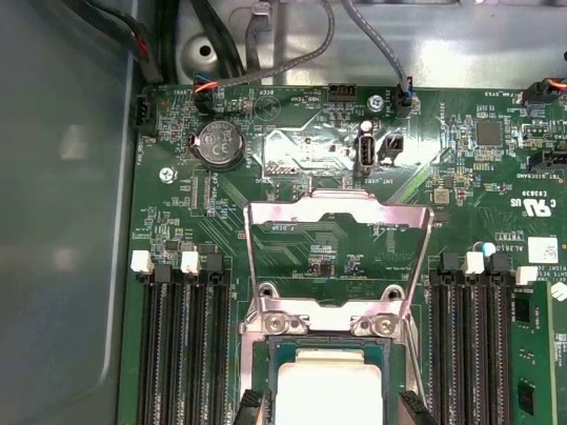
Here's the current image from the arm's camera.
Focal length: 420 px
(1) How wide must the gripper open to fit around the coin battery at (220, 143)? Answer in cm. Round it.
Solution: 2
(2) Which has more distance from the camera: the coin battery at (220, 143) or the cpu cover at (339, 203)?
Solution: coin battery
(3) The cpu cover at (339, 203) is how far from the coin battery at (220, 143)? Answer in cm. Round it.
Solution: 8
